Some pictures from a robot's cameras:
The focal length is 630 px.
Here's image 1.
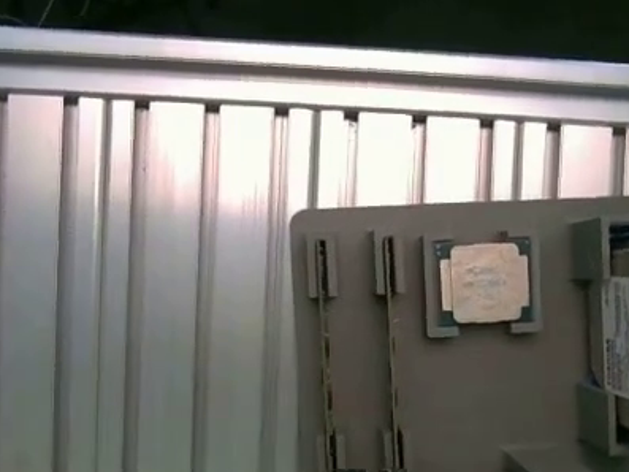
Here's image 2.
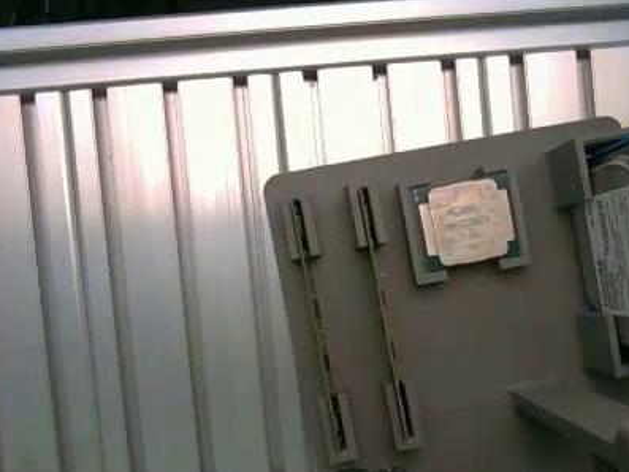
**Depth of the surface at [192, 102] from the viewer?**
0.366 meters.

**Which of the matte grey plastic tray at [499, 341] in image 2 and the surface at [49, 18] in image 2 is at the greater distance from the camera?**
The surface at [49, 18] in image 2.

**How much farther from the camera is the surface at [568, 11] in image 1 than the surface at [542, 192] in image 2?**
0.862 meters.

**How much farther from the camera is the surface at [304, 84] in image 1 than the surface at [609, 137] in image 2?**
0.053 meters.

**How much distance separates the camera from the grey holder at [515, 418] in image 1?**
0.346 meters.

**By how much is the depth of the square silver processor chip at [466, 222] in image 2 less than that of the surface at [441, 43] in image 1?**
0.862 meters.

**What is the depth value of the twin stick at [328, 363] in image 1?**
0.348 meters.

